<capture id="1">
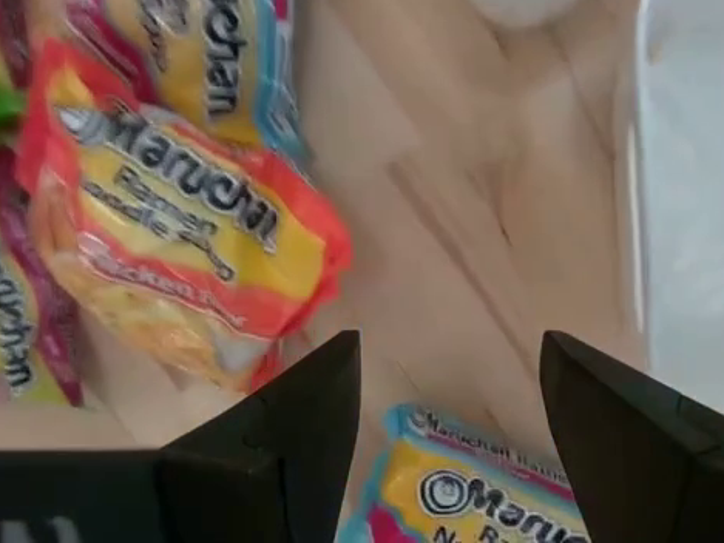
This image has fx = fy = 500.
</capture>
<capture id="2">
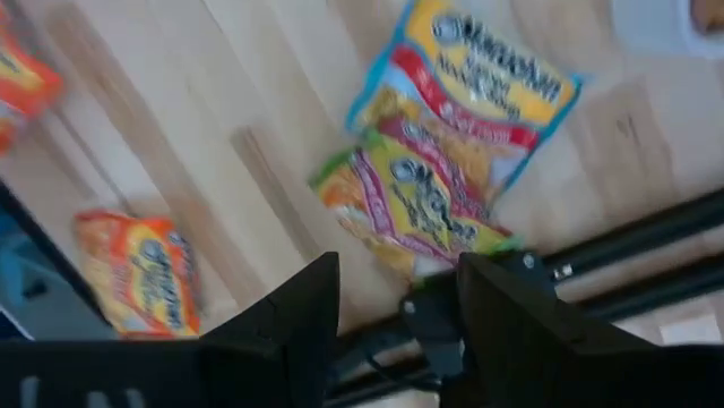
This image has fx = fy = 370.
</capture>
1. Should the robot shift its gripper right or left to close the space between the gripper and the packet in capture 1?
Left.
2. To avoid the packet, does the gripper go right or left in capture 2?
Right.
